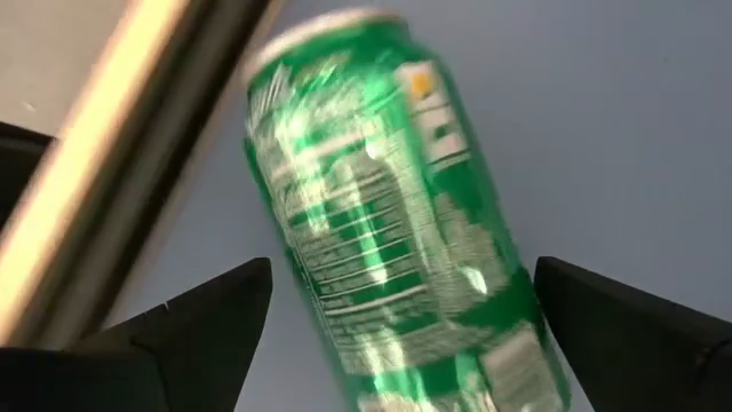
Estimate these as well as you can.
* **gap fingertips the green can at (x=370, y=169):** 4.3 centimeters
